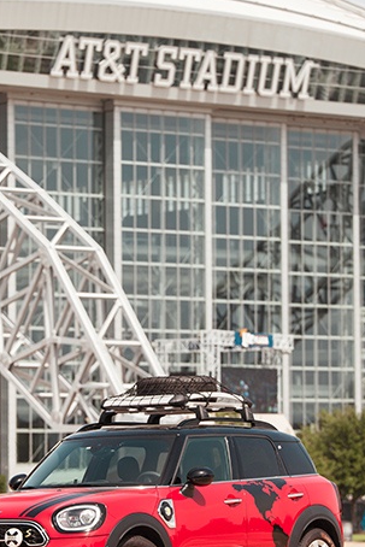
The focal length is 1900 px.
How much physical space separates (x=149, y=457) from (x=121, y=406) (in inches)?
53.0

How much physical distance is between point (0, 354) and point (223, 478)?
36405mm

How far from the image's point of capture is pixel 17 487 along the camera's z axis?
722 inches

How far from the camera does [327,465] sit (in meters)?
72.0

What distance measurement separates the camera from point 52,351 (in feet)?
170

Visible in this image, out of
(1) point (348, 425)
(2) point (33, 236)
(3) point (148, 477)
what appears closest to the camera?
(3) point (148, 477)

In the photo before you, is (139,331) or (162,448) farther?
(139,331)

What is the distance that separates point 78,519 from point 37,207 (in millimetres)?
37775

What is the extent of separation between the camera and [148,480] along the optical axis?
57.1 ft

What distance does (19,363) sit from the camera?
54099 mm

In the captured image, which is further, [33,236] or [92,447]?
[33,236]

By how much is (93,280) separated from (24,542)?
117ft

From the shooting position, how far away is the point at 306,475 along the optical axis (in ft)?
62.1

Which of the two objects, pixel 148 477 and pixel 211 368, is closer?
pixel 148 477

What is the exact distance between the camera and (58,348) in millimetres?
52579

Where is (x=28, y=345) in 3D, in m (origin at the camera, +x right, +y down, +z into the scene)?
(-4.50, 2.09, 55.43)

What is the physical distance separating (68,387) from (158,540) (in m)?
35.6

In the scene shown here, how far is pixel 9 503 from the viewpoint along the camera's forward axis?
1669 cm

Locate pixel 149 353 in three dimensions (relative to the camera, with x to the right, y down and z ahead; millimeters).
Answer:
(-870, 2145, 50895)

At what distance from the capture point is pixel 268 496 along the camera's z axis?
1811cm

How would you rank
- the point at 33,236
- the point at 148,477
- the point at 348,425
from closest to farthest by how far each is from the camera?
1. the point at 148,477
2. the point at 33,236
3. the point at 348,425

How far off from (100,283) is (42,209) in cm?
374

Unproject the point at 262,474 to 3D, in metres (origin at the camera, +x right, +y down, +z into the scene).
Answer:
(0.77, 1.94, 18.36)
